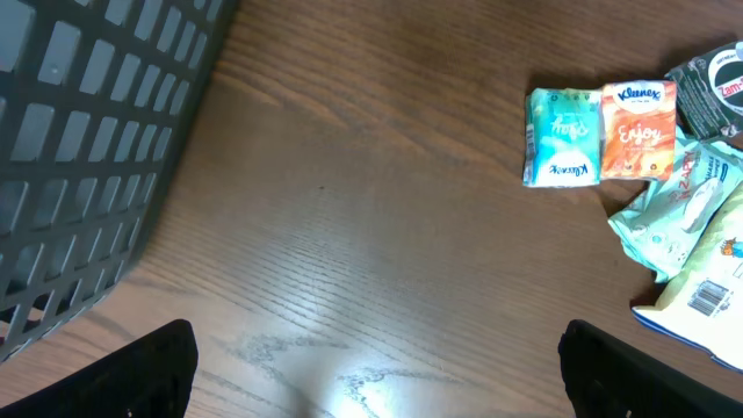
Tell me how long the teal wipes packet at (563, 115) is, end to end. Use cm. Just the number.
Answer: 7.3
what depth is the teal wipes packet at (563, 115) at
Use cm. Just the number.
Answer: 28.2
